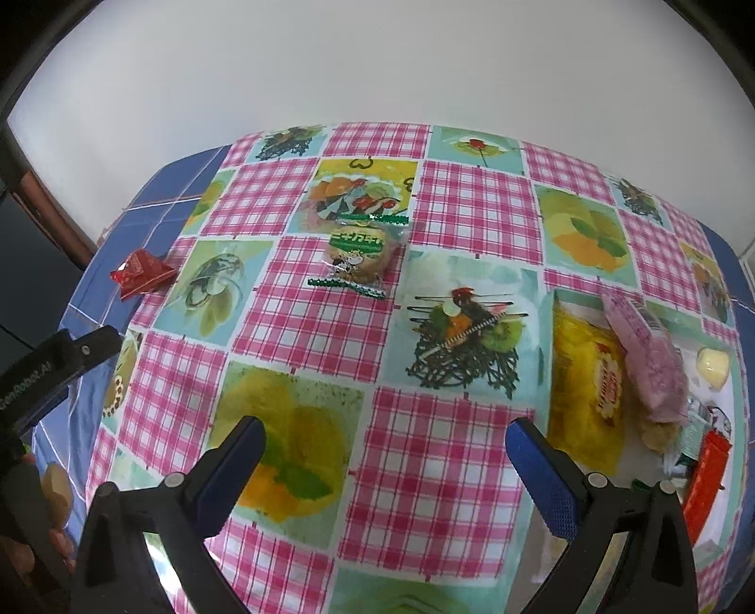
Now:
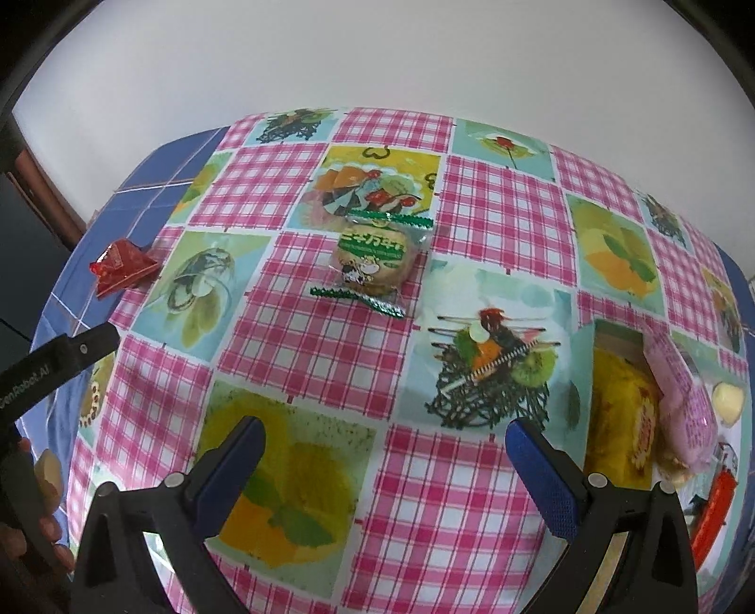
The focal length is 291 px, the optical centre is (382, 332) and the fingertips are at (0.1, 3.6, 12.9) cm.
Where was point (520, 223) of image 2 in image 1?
[489, 214]
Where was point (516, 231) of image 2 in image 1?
[485, 221]
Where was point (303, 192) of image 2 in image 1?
[299, 202]
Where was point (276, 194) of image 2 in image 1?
[276, 205]
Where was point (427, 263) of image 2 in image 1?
[405, 254]
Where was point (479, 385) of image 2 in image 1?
[452, 351]
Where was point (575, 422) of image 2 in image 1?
[541, 379]
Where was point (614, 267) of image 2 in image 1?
[582, 246]
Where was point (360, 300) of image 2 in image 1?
[349, 287]
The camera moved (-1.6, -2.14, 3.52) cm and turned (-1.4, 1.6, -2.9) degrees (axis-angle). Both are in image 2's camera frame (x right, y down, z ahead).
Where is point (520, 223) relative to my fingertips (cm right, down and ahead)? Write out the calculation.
In image 1: (489, 214)
Lens distortion: too large to triangulate
Depth by eye ~ 21.4 cm
Right of the camera ~ 11.7 cm
Down from the camera ~ -9.2 cm
Offset = (right, down, depth) - fingertips = (11.7, -9.2, 21.4) - (0.1, 3.6, 12.9) = (11.6, -12.8, 8.5) cm
Between the fingers? no
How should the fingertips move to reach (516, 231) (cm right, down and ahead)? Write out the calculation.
In image 1: (485, 221)
Lens distortion: too large to triangulate
Depth by eye ~ 21.1 cm
Right of the camera ~ 11.1 cm
Down from the camera ~ -8.4 cm
Offset = (right, down, depth) - fingertips = (11.1, -8.4, 21.1) - (0.1, 3.6, 12.9) = (11.0, -12.0, 8.2) cm
Between the fingers? no
